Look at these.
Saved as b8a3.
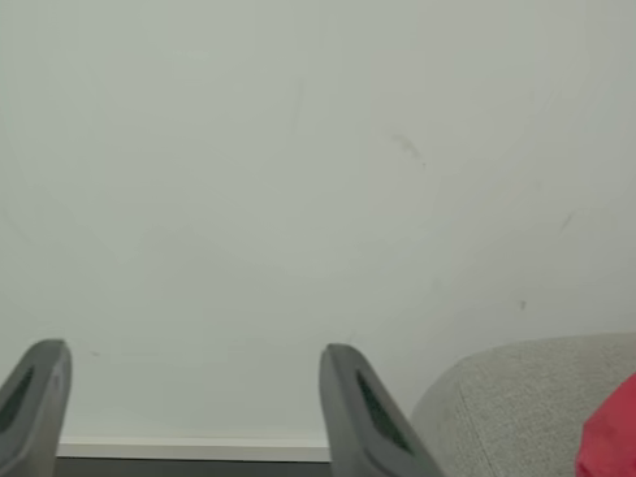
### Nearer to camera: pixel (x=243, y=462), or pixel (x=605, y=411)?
Pixel (x=605, y=411)

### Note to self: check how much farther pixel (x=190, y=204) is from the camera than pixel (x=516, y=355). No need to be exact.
~20 centimetres

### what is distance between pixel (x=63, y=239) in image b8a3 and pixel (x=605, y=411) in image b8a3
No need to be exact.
~56 centimetres

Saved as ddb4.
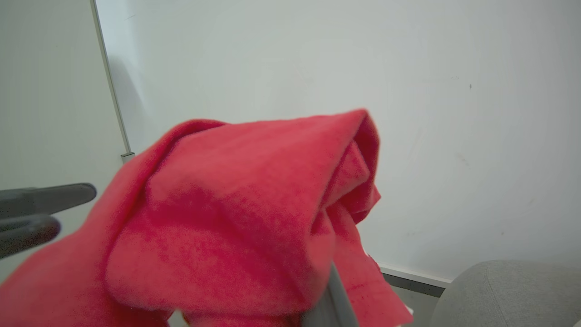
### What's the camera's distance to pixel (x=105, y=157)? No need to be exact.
~74 centimetres

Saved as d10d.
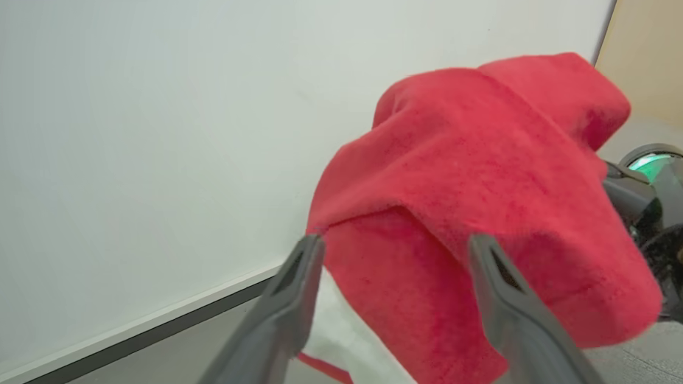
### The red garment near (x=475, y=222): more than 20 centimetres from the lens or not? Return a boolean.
False

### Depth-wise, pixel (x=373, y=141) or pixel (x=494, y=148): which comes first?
Pixel (x=494, y=148)

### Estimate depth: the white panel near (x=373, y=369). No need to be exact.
~13 centimetres

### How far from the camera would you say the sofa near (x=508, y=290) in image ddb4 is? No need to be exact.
~29 centimetres

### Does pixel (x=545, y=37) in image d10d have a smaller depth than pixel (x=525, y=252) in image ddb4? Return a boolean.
False

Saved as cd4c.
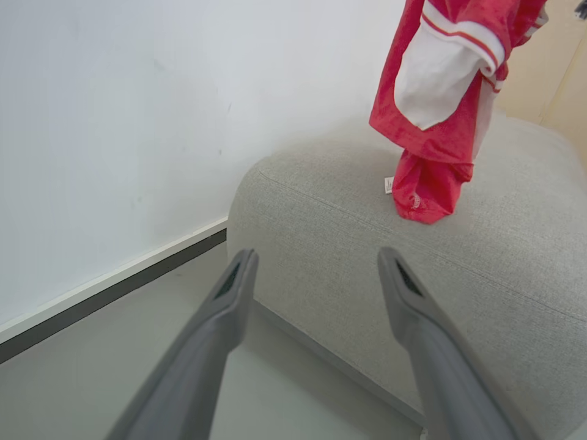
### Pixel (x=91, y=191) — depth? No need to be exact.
~51 centimetres

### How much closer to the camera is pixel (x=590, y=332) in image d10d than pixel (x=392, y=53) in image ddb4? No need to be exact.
38 centimetres

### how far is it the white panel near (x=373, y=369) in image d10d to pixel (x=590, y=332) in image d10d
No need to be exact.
~8 centimetres

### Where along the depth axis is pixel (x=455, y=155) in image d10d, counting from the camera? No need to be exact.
~12 centimetres

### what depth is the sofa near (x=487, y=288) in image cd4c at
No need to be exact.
~30 centimetres

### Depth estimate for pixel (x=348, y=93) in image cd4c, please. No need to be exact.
~103 centimetres

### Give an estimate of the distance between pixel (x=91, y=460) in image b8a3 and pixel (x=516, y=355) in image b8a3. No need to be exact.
~57 centimetres

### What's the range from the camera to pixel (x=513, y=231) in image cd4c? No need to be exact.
~34 centimetres

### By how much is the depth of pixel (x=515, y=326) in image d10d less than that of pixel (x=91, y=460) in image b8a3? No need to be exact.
70 centimetres

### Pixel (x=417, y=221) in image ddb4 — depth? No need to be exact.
~60 centimetres

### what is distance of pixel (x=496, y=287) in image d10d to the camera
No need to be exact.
~8 centimetres

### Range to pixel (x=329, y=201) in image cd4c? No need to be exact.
~40 centimetres

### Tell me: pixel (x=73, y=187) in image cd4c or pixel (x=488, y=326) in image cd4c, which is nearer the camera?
Pixel (x=488, y=326) in image cd4c

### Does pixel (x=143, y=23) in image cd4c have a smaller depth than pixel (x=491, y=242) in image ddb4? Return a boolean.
True

